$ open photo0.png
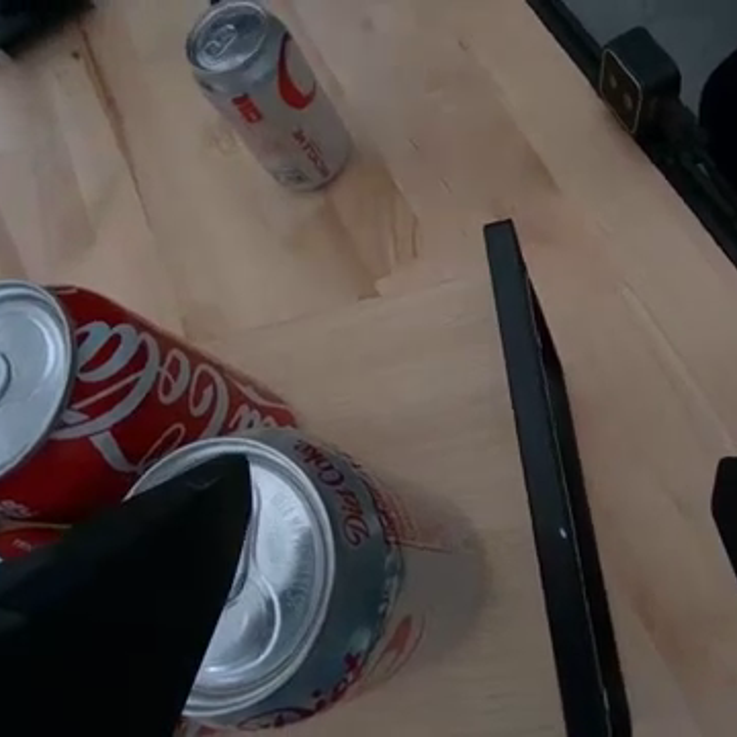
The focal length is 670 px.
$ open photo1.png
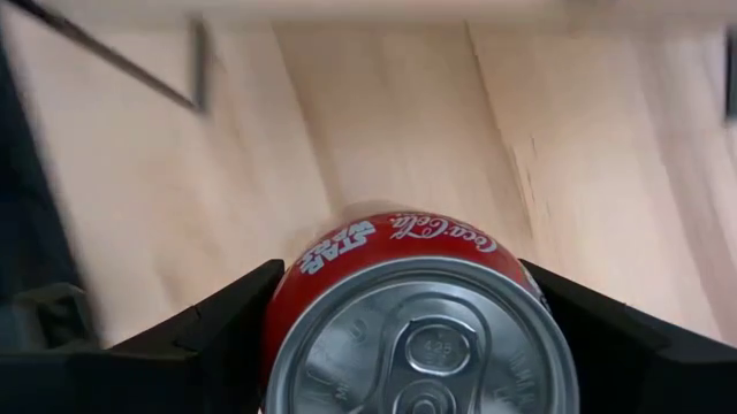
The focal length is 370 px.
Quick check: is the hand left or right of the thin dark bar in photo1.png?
Right
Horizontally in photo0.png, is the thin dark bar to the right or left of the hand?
Right
